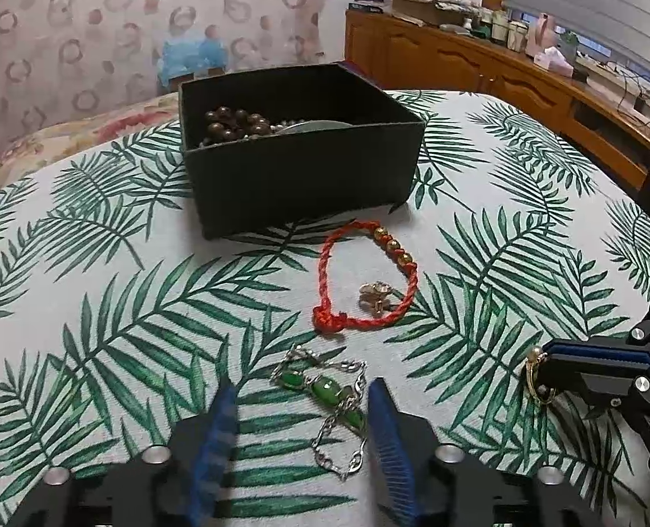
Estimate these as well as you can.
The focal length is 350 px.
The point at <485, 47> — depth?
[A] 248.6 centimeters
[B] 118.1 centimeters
B

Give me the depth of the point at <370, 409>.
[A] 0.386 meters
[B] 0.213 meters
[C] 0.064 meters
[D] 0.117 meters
D

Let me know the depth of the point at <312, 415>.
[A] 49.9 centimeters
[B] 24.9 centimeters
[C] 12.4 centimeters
C

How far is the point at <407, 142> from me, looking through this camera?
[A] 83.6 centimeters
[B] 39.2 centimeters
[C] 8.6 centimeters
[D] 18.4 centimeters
D

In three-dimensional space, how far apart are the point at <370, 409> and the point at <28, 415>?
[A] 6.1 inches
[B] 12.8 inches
A

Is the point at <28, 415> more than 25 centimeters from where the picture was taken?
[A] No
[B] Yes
A

